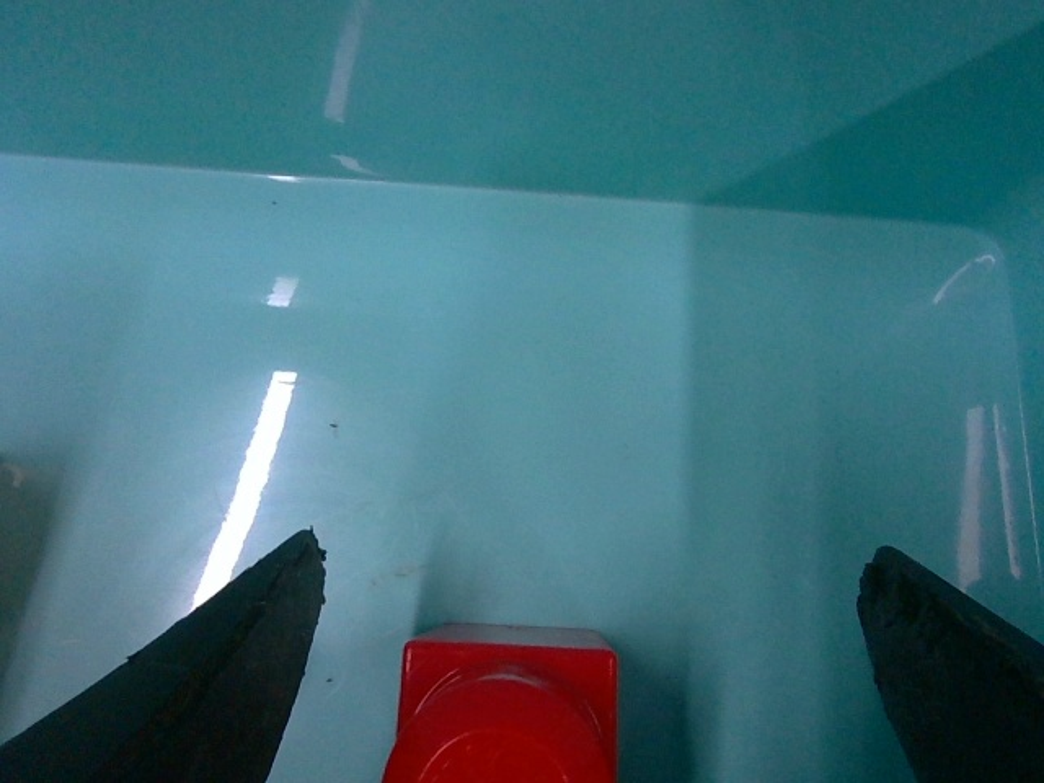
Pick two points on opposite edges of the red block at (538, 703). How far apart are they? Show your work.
True span ≈ 3.1 cm
Endpoints: (398, 703), (617, 703)
Span in the image = 617 - 398 = 219 px
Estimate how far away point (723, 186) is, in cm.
14.4
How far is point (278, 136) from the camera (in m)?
0.143
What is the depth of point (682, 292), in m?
0.145
